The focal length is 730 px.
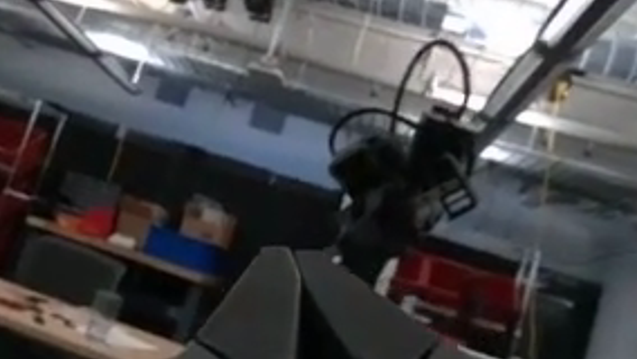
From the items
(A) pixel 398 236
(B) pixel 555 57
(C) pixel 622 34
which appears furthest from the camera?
(C) pixel 622 34

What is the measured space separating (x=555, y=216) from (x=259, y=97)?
2120 mm

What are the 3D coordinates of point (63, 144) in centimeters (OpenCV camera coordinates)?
(-179.3, -24.3, 492.5)

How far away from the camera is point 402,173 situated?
0.737 metres

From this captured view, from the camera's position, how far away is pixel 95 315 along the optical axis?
2512 millimetres

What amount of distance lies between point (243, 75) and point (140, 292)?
1.629 meters

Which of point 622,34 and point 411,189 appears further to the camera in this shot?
point 622,34

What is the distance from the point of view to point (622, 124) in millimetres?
4330

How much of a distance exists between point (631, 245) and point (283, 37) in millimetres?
2609

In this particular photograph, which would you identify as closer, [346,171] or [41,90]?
[346,171]

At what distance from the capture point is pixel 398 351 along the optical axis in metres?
0.074

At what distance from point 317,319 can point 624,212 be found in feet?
17.328

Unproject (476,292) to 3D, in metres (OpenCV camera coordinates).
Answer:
(0.965, 0.705, 4.696)

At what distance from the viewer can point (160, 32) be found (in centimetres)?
495.6

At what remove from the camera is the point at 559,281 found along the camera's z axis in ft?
15.817

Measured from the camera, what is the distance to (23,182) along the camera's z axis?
4.844m

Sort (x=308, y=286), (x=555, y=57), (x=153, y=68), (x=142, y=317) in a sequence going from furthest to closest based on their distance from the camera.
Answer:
(x=153, y=68) > (x=142, y=317) > (x=555, y=57) > (x=308, y=286)

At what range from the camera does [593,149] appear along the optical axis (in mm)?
4744

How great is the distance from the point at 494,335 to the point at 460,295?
1.018 ft

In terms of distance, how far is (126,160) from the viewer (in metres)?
4.916

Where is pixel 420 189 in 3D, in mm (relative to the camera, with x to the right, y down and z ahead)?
(94, 9, 706)

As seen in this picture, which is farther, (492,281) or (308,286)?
(492,281)
